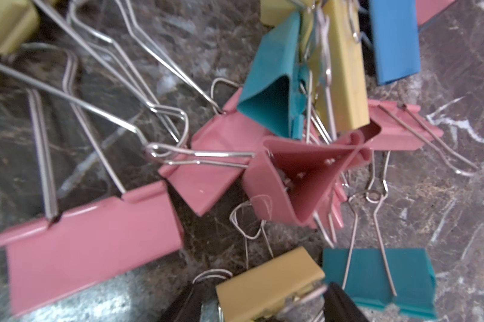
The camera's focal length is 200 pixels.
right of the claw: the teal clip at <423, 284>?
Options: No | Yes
Yes
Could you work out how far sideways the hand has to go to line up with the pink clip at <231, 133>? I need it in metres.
Left by 0.013 metres.
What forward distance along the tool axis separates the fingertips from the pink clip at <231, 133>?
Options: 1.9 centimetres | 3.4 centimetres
1.9 centimetres
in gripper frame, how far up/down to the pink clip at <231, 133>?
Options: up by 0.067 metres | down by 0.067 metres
up by 0.067 metres
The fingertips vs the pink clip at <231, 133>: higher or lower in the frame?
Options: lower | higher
lower
